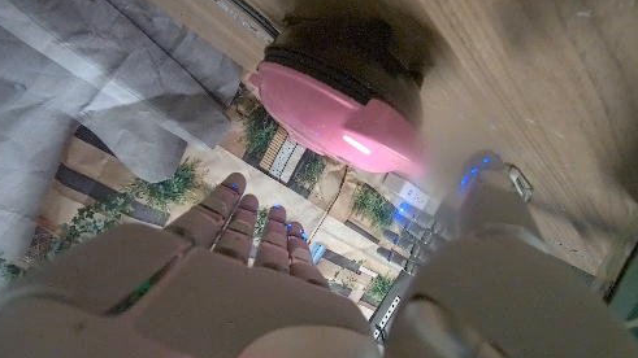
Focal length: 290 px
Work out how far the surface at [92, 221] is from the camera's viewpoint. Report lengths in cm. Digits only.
49.4

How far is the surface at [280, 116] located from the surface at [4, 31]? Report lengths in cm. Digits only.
47.7

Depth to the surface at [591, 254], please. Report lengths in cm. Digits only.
45.6

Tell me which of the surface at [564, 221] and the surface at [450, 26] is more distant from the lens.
surface at [564, 221]

